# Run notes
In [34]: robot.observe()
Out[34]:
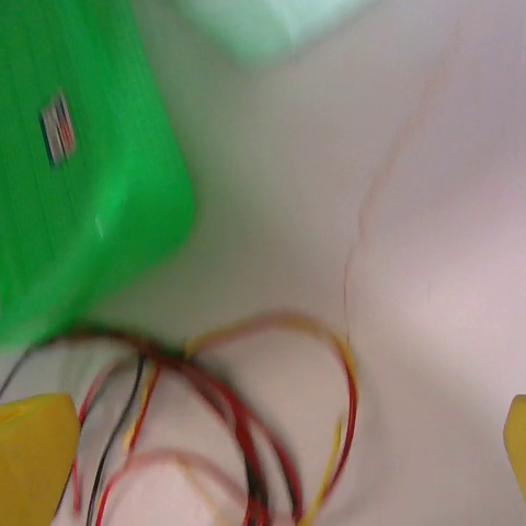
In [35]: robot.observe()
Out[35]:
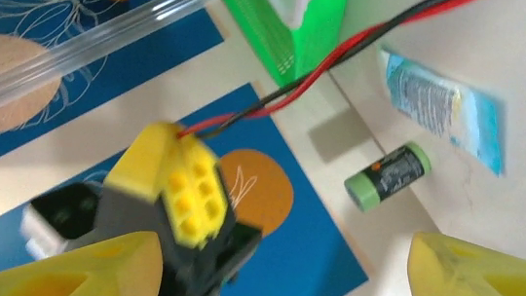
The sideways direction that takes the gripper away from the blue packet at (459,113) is left.
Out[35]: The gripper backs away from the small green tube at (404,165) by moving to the left.
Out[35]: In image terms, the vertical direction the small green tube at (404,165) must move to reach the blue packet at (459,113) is up.
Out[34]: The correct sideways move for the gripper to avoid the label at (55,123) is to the right.
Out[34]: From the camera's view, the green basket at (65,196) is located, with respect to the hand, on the left.
